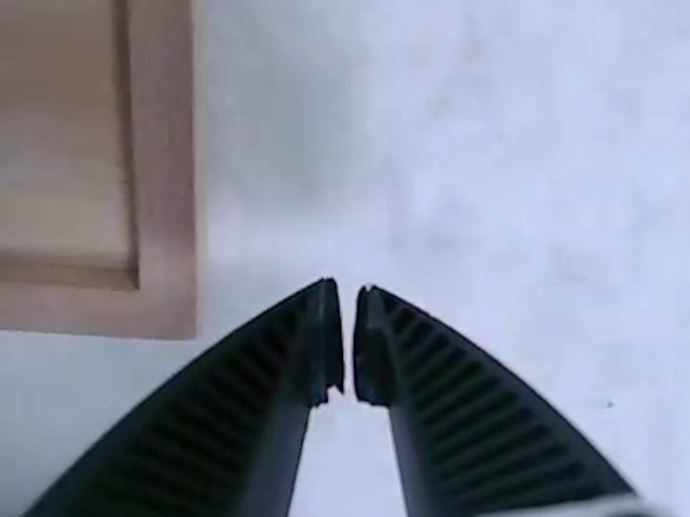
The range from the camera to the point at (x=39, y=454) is 18cm.
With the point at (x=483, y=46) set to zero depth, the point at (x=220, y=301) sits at 3cm.
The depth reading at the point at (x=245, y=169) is 14cm.
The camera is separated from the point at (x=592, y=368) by 16cm.
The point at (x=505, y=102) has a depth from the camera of 13cm.
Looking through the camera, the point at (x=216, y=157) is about 14cm away.
